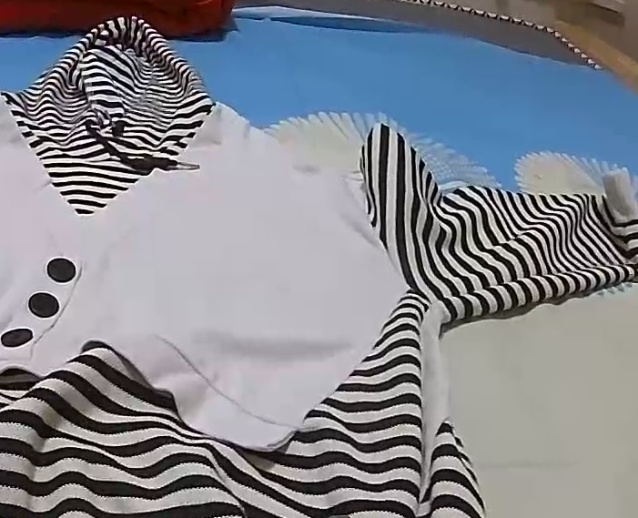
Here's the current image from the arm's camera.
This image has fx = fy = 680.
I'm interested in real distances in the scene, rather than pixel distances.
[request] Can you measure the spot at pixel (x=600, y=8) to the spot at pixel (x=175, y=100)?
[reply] About 1314 millimetres, straight-line.
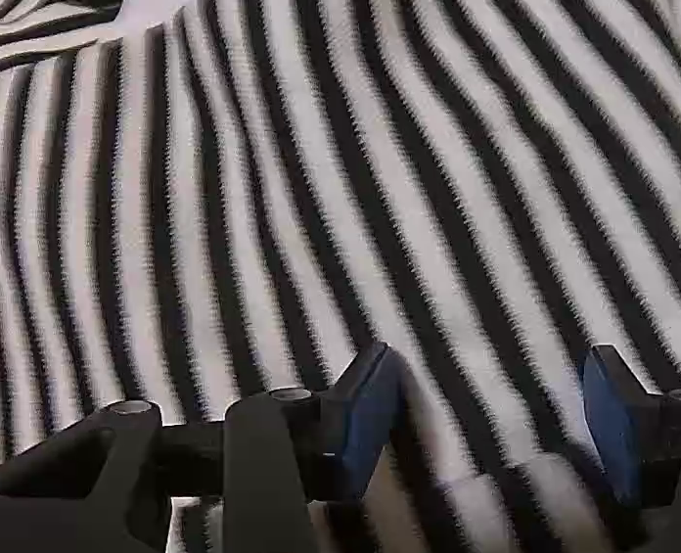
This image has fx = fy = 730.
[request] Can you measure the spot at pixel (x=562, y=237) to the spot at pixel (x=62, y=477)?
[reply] About 134 millimetres, straight-line.
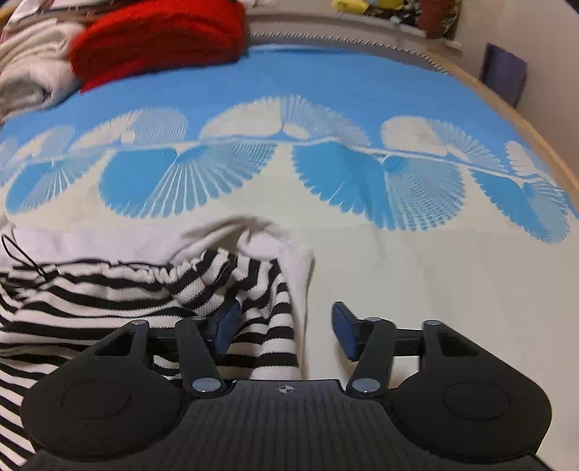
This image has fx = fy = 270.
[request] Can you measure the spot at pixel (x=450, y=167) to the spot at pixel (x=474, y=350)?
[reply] About 407 millimetres, straight-line.
